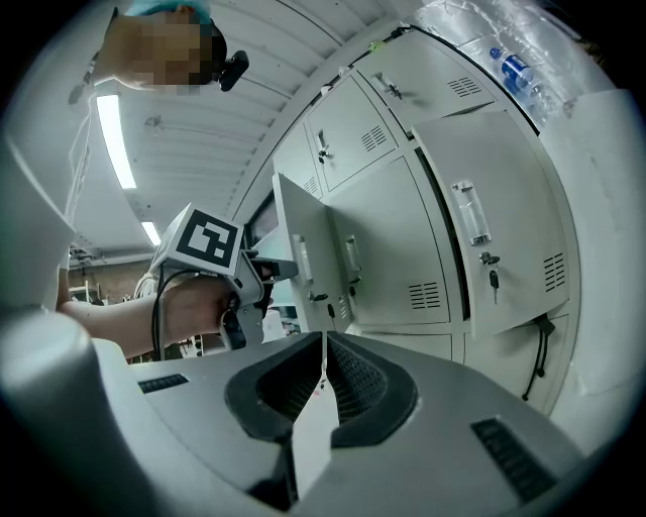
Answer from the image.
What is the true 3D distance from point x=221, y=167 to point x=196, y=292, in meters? 2.510 meters
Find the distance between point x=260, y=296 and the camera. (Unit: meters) 0.162 meters
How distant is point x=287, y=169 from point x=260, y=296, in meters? 0.711 meters
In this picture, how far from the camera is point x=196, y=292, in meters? 0.127 meters
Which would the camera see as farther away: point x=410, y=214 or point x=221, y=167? point x=221, y=167
